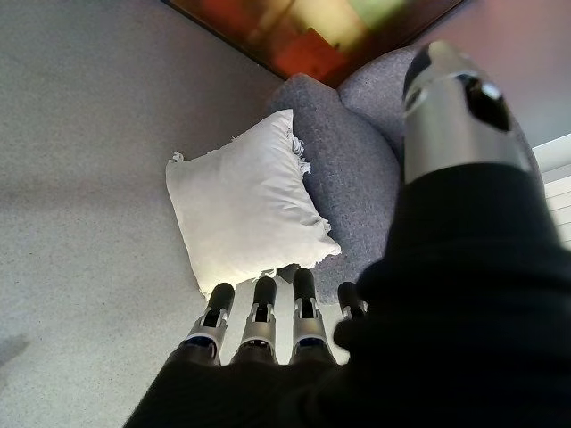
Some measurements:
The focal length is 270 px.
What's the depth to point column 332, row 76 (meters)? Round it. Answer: 1.48
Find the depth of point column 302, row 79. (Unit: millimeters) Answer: 722
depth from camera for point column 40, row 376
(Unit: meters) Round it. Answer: 0.47
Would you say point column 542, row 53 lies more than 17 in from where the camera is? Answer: Yes.
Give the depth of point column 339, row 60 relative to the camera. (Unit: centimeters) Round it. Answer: 139
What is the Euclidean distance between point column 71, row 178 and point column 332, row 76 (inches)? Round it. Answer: 53
